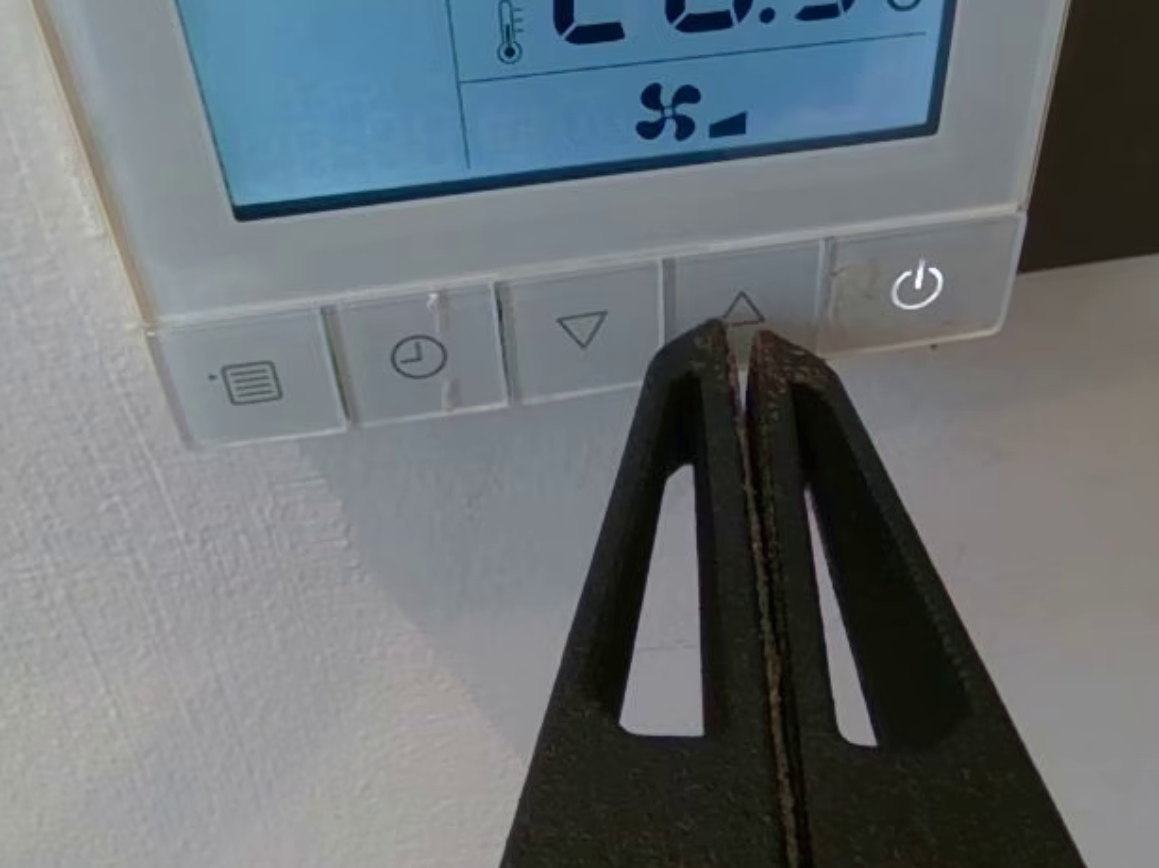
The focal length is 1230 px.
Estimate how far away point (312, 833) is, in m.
0.186
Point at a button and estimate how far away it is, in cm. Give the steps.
Location: (584, 321)
Endpoints: (509, 344), (661, 324)
Size in the image = sqrt((661 - 509)^2 + (344 - 324)^2) = 153 px
Actual size ≈ 1.5 cm
Distance = focal length * actual size / size in the image = 1230 * 1.5 / 153 = 12.1 cm
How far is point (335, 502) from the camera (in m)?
0.150
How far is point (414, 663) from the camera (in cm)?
16.8
